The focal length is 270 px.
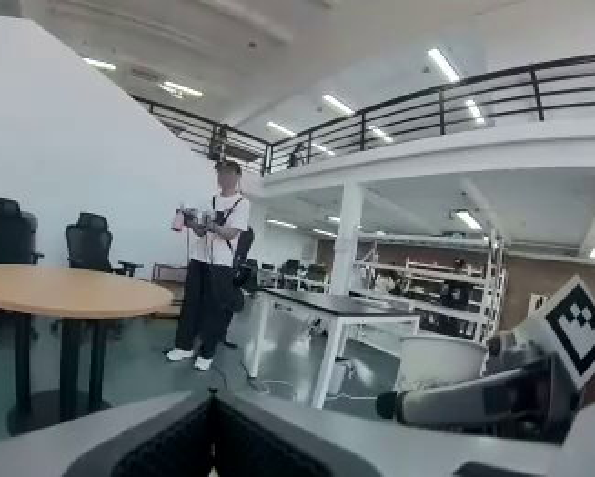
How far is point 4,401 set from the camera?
2.381 feet

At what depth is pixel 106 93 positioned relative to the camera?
2.625 metres

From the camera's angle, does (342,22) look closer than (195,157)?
No

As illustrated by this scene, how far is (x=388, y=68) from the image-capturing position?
5562 millimetres

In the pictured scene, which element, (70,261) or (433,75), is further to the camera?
(433,75)

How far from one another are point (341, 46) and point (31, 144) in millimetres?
5469

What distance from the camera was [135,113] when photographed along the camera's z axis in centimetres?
289.2

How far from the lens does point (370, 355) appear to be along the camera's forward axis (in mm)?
3249

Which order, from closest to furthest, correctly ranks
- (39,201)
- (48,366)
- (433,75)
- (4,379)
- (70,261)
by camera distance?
1. (4,379)
2. (48,366)
3. (70,261)
4. (39,201)
5. (433,75)

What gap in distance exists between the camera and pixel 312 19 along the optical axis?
5.189m

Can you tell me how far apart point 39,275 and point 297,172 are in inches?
171.90

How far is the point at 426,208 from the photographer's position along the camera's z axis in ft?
18.398

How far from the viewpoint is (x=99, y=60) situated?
5.278 metres

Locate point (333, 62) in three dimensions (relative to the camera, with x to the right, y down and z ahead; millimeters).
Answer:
(874, -3431, 5218)

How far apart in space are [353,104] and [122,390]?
7.587 meters

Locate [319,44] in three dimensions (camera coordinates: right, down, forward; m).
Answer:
(0.653, -3.944, 5.296)

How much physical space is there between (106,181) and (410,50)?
572.2 cm
